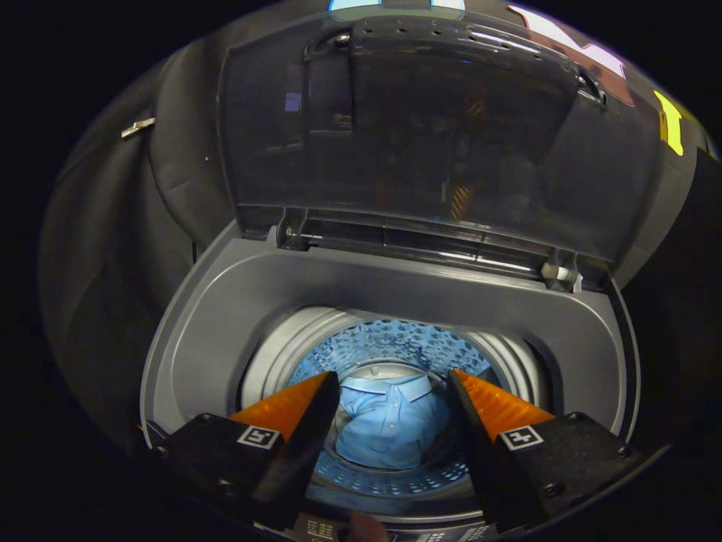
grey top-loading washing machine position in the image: (233, 301)
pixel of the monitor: Monitor not visible.
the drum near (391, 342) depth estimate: 20 cm.
